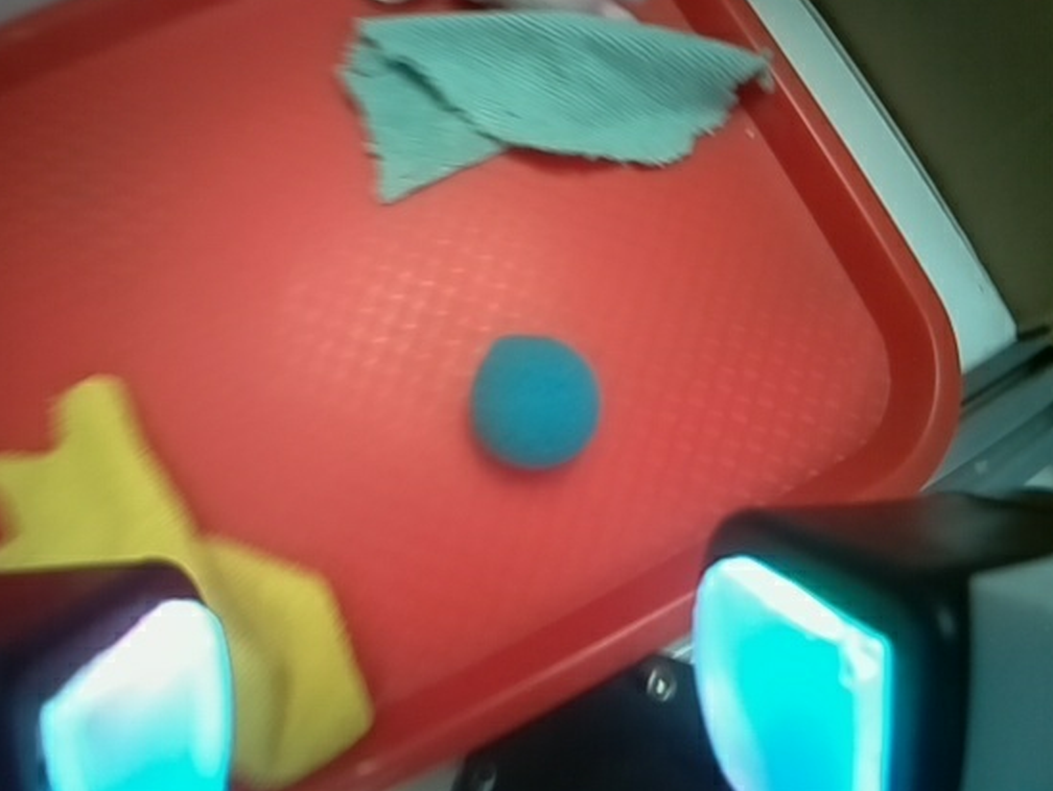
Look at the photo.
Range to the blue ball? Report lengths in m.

0.182 m

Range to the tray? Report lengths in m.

0.223 m

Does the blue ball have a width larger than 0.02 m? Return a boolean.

true

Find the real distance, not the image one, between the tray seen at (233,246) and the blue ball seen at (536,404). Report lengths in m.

0.122 m

